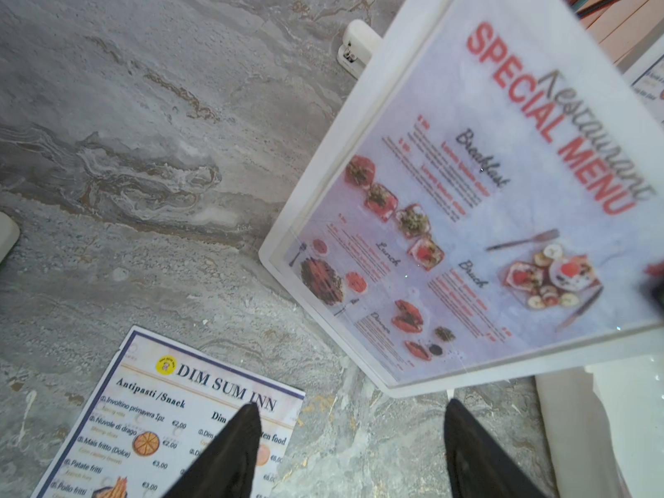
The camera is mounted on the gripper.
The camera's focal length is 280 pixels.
(1) From this vantage point, how far off is the loose DIM SUM INN menu at 184,430? Answer in a sentence.
Solution: In camera coordinates, the loose DIM SUM INN menu at 184,430 has a depth of 20.6 cm.
(2) From this vantage point, how far off is the SPECIAL MENU sheet at 494,206? Answer in a sentence.
Solution: In camera coordinates, the SPECIAL MENU sheet at 494,206 has a depth of 11.4 cm.
(3) From this vantage point, how far off is point 419,76? Tell me briefly.
Solution: In camera coordinates, point 419,76 has a depth of 11.2 cm.
(4) From this vantage point, how far off is point 420,440? Tell me briefly.
Solution: In camera coordinates, point 420,440 has a depth of 24.5 cm.
(5) From this vantage point, how far off is point 152,313? Tell me briefly.
Solution: In camera coordinates, point 152,313 has a depth of 22.1 cm.
